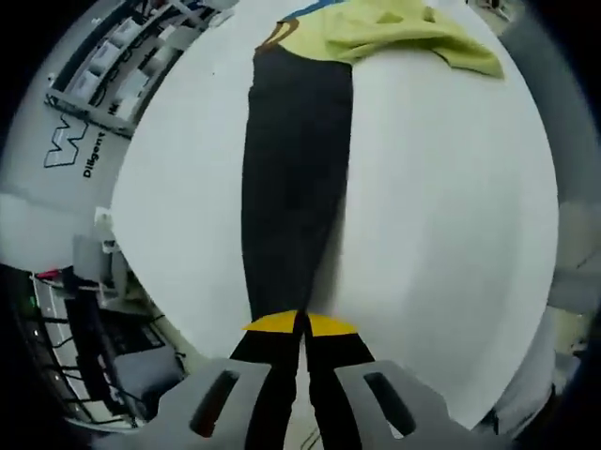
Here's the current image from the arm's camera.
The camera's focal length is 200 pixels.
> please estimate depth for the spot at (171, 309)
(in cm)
25.1
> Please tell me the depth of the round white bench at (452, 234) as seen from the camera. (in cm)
12.9
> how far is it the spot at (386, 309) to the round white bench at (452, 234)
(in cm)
8.2
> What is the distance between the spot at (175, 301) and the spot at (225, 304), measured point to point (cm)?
12.4
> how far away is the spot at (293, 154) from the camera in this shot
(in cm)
19.5
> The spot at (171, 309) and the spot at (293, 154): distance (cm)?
30.1
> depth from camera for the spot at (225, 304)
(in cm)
20.5
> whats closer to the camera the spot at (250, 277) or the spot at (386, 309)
spot at (386, 309)
